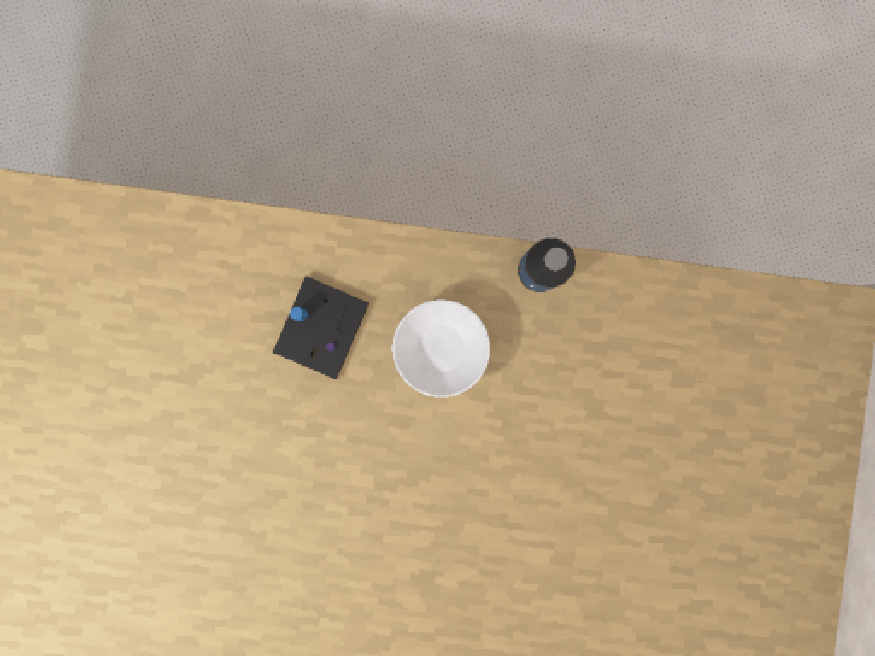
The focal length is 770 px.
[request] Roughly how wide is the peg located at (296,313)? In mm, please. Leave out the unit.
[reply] 20
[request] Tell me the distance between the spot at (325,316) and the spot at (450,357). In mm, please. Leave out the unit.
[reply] 205
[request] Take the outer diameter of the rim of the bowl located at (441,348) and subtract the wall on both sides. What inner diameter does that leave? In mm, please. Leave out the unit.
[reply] 141
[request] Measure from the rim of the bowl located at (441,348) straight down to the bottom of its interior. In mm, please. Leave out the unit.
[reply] 43
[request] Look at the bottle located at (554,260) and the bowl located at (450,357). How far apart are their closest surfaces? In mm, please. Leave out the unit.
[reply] 90
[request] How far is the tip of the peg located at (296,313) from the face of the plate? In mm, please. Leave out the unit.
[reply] 41
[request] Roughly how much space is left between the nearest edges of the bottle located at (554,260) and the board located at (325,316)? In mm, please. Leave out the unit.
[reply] 239
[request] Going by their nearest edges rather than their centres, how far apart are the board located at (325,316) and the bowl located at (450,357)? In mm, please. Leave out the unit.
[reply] 68
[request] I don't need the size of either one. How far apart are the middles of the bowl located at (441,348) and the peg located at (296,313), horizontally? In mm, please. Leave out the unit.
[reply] 224
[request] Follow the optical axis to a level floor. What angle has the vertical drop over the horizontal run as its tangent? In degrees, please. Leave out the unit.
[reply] 89
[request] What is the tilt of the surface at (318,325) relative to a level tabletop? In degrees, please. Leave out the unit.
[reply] 0
